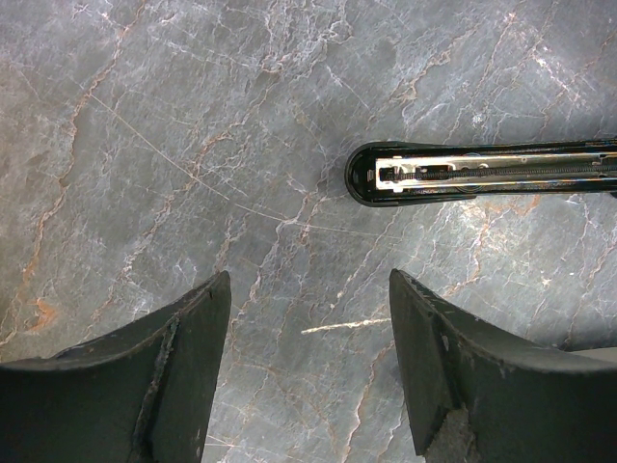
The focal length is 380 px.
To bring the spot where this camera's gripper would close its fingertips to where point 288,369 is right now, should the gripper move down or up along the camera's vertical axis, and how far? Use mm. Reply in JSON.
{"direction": "down", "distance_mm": 53}

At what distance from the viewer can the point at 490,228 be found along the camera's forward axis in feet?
0.631

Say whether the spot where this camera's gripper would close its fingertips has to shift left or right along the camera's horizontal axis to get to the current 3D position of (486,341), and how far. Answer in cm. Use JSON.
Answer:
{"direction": "right", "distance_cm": 3.9}

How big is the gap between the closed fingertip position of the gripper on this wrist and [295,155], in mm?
68

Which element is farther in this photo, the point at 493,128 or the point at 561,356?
the point at 493,128

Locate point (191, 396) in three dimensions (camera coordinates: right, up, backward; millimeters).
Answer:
(-33, -44, -101)

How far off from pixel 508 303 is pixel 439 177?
0.083m

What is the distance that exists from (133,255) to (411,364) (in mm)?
145

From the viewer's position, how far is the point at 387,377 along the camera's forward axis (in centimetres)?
20.1

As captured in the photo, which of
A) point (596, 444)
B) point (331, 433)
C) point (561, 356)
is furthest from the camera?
point (331, 433)

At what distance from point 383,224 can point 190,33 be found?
0.131 m

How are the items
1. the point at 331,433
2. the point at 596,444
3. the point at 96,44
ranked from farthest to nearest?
the point at 331,433
the point at 96,44
the point at 596,444

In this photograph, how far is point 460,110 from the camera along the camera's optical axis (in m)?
0.185

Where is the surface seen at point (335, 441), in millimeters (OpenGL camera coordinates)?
(11, -114, -204)

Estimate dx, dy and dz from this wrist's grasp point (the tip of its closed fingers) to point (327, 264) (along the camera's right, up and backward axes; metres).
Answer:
(0.009, 0.003, -0.044)

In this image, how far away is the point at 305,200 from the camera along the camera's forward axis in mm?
189

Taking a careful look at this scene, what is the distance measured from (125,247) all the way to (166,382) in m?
0.125

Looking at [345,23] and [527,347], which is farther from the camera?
[345,23]

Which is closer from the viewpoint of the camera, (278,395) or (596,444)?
(596,444)

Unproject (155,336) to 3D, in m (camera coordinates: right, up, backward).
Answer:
(-0.036, -0.023, -0.085)

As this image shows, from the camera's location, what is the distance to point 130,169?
0.185m

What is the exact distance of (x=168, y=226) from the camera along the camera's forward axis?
0.189 m

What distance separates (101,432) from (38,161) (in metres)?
0.172

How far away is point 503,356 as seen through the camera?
6.8 centimetres

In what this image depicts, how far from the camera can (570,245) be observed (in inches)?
7.65

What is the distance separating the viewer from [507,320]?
198mm
